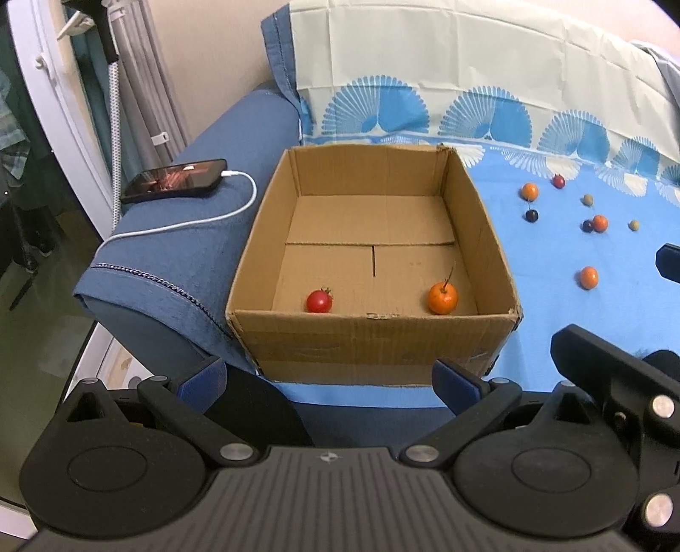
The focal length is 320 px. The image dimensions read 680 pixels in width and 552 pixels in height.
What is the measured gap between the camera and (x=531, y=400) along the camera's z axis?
0.079 metres

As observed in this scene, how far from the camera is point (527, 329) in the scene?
1.208 feet

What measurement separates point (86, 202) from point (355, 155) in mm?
936

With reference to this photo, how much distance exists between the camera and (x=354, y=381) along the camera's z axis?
35.0cm

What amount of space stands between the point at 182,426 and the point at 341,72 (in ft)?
2.567

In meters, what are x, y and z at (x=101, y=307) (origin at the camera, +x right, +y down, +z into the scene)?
(-0.251, 0.026, 0.278)

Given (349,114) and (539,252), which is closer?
(539,252)

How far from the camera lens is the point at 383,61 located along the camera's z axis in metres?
0.606

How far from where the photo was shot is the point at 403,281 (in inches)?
16.48

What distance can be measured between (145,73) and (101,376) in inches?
39.47

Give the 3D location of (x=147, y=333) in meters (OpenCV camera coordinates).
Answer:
(-0.197, 0.053, 0.294)

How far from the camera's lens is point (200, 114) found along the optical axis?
0.923 m

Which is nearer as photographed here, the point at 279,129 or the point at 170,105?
the point at 279,129

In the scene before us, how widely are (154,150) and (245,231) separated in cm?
61.2

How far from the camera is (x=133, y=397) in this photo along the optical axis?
0.274ft

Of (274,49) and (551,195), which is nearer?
(551,195)

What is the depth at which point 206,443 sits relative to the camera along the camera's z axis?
0.061 meters

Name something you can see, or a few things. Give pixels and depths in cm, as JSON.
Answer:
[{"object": "lone orange fruit", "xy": [589, 277], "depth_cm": 38.2}, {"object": "cardboard box", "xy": [376, 340], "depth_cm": 28.6}, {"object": "blue cloth", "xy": [553, 297], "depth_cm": 39.6}, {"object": "red fruit", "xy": [319, 300], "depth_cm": 37.6}]
